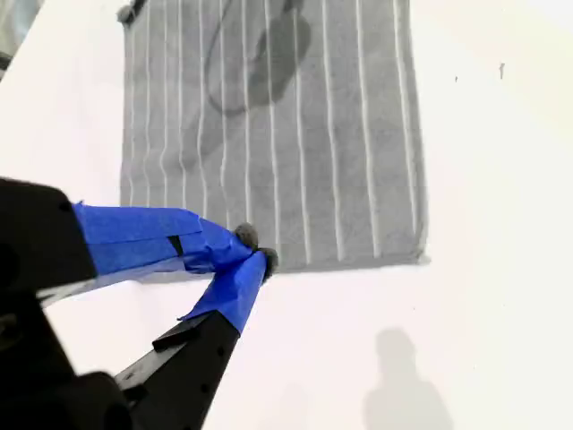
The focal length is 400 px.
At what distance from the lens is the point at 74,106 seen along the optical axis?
0.496m

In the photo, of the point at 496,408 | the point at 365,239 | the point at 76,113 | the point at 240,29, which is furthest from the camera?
the point at 76,113

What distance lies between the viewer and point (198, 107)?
345 mm

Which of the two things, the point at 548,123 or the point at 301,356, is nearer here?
the point at 548,123

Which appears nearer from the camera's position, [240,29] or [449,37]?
[449,37]

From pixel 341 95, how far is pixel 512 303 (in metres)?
0.160

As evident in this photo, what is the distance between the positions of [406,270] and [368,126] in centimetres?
9.2

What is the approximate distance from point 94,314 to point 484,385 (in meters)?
0.347

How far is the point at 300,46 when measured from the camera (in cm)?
29.2

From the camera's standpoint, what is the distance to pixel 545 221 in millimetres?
199

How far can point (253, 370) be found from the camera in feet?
0.926

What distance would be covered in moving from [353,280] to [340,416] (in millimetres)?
80

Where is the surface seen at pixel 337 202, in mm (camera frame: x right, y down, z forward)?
(31, -8, 260)

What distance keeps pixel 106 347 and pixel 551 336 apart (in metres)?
0.357

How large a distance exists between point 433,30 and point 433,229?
0.119 metres

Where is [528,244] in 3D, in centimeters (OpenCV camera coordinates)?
(11.8, 1.5, 20.2)

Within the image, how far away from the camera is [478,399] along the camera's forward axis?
0.205 m

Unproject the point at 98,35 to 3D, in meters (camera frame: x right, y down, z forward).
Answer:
(-0.226, -0.212, 0.481)

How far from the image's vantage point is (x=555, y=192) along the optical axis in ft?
0.650

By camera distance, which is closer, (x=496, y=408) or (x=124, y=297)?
(x=496, y=408)

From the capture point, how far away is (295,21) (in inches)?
11.68

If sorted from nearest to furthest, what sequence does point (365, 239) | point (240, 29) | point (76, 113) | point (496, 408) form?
point (496, 408), point (365, 239), point (240, 29), point (76, 113)

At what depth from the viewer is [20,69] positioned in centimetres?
62.7
